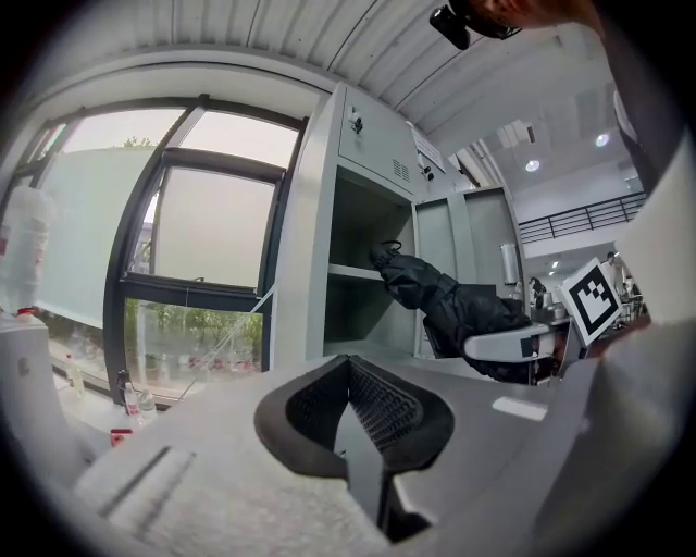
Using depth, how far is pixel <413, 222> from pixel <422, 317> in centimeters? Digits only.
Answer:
25.6
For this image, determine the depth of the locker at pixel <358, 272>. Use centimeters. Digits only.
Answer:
38.3
